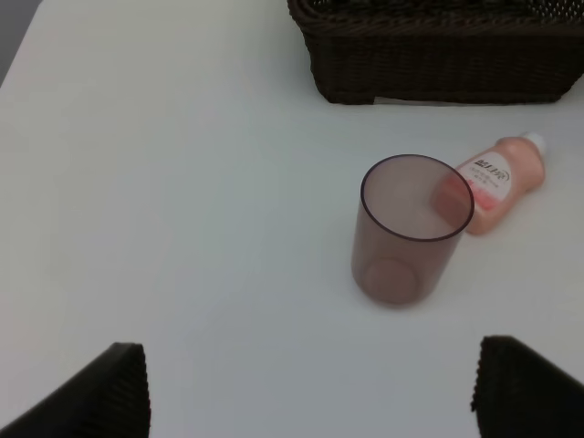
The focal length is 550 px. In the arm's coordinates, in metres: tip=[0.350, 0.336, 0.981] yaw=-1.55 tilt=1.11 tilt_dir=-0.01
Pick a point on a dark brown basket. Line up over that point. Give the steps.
Dark brown basket: at (438, 64)
Going straight down, the gripper lands: below the image
Gap right in the image ≈ 0.131 m
Gap up in the image ≈ 0.356 m
Image right, in the arm's axes = (cos(yaw), sin(yaw)) = (cos(-1.55), sin(-1.55)) = (0.021, -1.000)
Image up, in the arm's axes = (-sin(yaw), cos(yaw)) = (1.000, 0.021)
Move = gap right * image right + gap up * image up = 0.131 * (0.021, -1.000) + 0.356 * (1.000, 0.021) = (0.359, -0.124) m
Target = tip + move = (0.350, 0.336) + (0.359, -0.124) = (0.709, 0.212) m
Distance to move = sqrt(0.359^2 + (-0.124)^2) = 0.380 m
Already lined up (within 0.02 m)? 0.380 >= 0.02, so no
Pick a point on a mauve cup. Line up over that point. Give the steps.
Mauve cup: at (411, 228)
Going straight down, the gripper lands: below the image
Gap right in the image ≈ 0.090 m
Gap up in the image ≈ 0.187 m
Image right, in the arm's axes = (cos(yaw), sin(yaw)) = (cos(-1.55), sin(-1.55)) = (0.021, -1.000)
Image up, in the arm's axes = (-sin(yaw), cos(yaw)) = (1.000, 0.021)
Move = gap right * image right + gap up * image up = 0.090 * (0.021, -1.000) + 0.187 * (1.000, 0.021) = (0.189, -0.086) m
Target = tip + move = (0.350, 0.336) + (0.189, -0.086) = (0.539, 0.250) m
Distance to move = sqrt(0.189^2 + (-0.086)^2) = 0.208 m
Already lined up (within 0.02 m)? 0.208 >= 0.02, so no
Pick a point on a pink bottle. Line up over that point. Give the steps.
Pink bottle: at (499, 181)
Going straight down, the gripper lands: below the image
Gap right in the image ≈ 0.164 m
Gap up in the image ≈ 0.240 m
Image right, in the arm's axes = (cos(yaw), sin(yaw)) = (cos(-1.55), sin(-1.55)) = (0.021, -1.000)
Image up, in the arm's axes = (-sin(yaw), cos(yaw)) = (1.000, 0.021)
Move = gap right * image right + gap up * image up = 0.164 * (0.021, -1.000) + 0.240 * (1.000, 0.021) = (0.243, -0.159) m
Target = tip + move = (0.350, 0.336) + (0.243, -0.159) = (0.593, 0.177) m
Distance to move = sqrt(0.243^2 + (-0.159)^2) = 0.290 m
Already lined up (within 0.02 m)? 0.290 >= 0.02, so no
